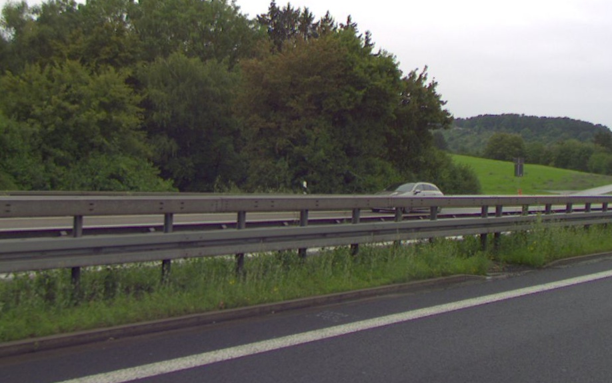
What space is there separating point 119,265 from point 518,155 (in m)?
46.3

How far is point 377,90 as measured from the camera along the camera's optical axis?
126 ft

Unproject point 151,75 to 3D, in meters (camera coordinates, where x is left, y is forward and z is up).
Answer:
(10.38, 43.55, 7.50)

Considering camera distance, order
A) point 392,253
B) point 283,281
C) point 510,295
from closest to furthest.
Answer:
point 283,281 → point 510,295 → point 392,253

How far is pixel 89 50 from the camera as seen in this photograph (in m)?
45.7

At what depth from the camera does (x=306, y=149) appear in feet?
117

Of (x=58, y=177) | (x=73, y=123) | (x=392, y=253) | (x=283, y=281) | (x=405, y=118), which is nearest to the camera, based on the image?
(x=283, y=281)

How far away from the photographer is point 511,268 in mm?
13460

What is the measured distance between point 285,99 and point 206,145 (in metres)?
8.46

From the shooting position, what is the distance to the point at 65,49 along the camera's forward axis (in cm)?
4391

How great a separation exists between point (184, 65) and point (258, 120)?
8.74 meters

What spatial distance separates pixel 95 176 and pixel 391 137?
2400cm

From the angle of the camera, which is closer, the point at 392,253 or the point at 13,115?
the point at 392,253

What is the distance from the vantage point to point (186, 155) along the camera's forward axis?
44726 millimetres

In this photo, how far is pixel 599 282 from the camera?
37.9 feet

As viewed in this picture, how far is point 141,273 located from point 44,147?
1920 cm

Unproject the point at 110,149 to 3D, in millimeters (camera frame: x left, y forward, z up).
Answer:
(8311, 27234, 1715)

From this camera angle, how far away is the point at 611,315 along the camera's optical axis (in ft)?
28.1

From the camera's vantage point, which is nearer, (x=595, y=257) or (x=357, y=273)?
(x=357, y=273)

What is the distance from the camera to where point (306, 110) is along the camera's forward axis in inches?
1525

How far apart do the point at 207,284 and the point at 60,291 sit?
1.88 metres

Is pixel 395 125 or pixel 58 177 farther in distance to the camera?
pixel 395 125

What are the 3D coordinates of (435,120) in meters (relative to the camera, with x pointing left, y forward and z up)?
(-8.42, 46.04, 4.58)
